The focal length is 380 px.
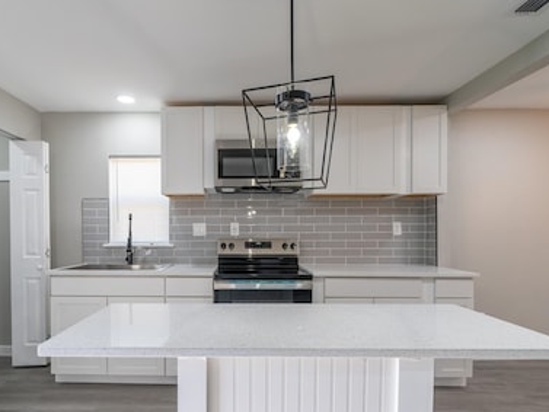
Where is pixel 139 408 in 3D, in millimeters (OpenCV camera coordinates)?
(-939, 1399, 2484)

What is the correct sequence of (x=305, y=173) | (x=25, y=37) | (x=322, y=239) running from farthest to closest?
(x=322, y=239), (x=25, y=37), (x=305, y=173)

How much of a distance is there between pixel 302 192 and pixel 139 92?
1600 mm

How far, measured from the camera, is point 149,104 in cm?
340

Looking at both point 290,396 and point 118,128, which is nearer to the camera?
point 290,396

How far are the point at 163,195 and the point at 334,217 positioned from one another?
63.5 inches

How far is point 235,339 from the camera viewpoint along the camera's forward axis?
1.17m

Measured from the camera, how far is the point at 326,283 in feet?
9.86

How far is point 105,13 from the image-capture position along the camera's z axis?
198cm

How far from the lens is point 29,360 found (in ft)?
10.3

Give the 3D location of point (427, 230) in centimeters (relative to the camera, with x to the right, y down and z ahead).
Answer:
(141, 24, 363)

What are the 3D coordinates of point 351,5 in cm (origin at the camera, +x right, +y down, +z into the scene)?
(38, -100, 200)

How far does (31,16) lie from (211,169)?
5.30 ft

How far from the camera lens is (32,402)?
2.52m

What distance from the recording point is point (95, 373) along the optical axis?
2852 millimetres

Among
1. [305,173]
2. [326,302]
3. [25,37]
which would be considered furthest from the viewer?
[326,302]

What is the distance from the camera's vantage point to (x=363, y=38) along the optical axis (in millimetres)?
2349

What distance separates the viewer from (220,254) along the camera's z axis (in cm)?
346

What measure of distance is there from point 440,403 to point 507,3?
250 centimetres

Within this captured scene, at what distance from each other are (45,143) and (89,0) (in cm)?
182

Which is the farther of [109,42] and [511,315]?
[511,315]

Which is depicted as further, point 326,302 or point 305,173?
point 326,302

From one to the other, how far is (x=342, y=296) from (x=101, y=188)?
8.00ft
